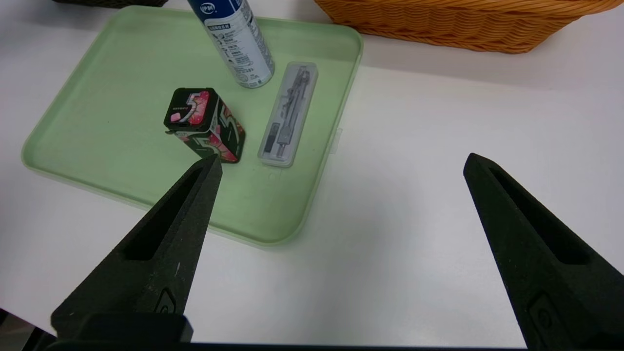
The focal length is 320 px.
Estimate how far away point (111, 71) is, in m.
0.431
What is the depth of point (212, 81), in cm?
38.9
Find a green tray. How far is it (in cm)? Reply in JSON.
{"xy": [98, 145], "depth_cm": 38.5}
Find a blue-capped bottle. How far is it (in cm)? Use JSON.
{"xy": [226, 15], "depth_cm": 27.8}
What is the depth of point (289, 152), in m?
0.317
